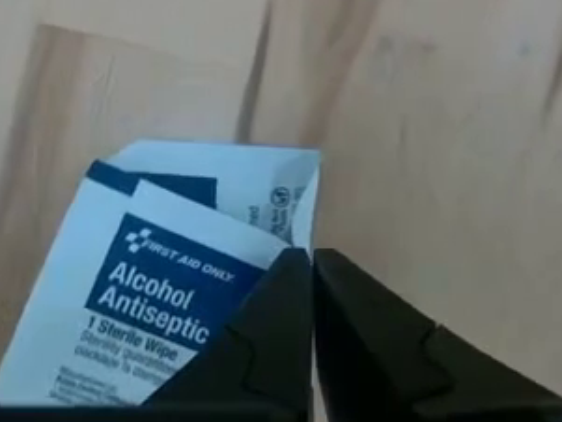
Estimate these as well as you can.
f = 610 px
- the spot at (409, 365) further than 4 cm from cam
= Yes.
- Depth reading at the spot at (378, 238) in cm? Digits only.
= 11.6
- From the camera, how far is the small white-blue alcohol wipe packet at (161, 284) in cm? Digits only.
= 11.2
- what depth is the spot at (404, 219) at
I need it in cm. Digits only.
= 11.6
